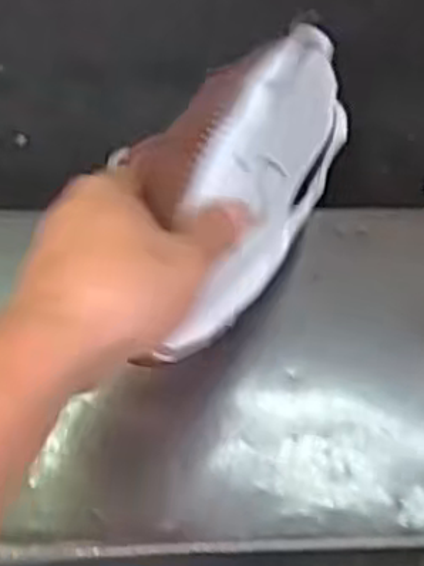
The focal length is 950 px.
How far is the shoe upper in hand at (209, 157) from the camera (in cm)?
49.7
